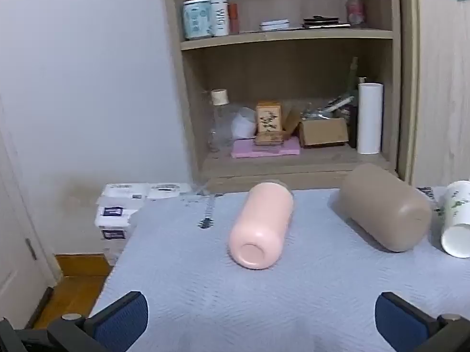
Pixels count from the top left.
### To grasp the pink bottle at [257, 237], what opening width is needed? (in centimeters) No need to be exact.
5 cm or so.

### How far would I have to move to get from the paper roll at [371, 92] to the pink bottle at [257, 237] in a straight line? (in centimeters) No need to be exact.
It comes to 58 cm.

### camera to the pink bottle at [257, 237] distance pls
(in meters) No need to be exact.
The depth is 0.36 m.

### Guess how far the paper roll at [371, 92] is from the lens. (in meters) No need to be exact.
0.77 m, roughly.

